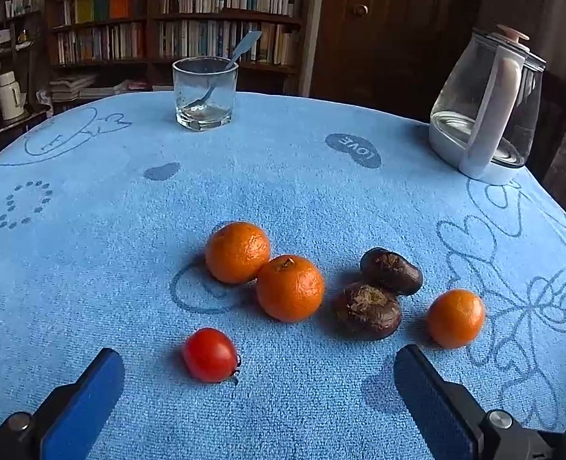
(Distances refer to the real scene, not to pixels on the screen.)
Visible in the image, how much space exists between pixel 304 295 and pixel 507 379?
0.153 metres

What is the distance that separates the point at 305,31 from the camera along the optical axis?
145.2 centimetres

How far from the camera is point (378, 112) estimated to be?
1.595ft

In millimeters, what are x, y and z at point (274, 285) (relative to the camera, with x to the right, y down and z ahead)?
(-4, 30, 180)

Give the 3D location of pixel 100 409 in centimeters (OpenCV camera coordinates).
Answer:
(-5.5, 5.4, 8.1)

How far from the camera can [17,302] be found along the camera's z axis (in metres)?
0.162

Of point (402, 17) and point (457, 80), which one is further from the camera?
point (402, 17)

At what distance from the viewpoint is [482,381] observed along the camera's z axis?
0.171 m

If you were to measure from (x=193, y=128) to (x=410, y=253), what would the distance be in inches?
10.64

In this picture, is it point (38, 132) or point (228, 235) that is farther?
point (38, 132)

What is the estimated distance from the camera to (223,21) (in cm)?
146.8

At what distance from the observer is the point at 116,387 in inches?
3.73

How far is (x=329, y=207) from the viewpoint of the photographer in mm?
277

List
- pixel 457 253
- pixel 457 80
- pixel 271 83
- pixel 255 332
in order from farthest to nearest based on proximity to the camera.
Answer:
1. pixel 271 83
2. pixel 457 80
3. pixel 457 253
4. pixel 255 332

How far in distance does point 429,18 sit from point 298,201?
5.732 ft

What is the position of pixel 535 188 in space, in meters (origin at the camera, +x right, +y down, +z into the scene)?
(0.384, -0.070, 0.405)

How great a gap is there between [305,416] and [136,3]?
6.619 ft

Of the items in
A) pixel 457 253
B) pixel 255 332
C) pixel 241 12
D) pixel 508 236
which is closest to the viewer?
pixel 255 332

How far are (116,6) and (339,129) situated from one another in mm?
1844

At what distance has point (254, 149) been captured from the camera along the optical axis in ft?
1.123

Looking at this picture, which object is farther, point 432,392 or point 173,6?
point 173,6

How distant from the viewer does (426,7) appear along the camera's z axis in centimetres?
136.9

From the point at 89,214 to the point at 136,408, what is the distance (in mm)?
160
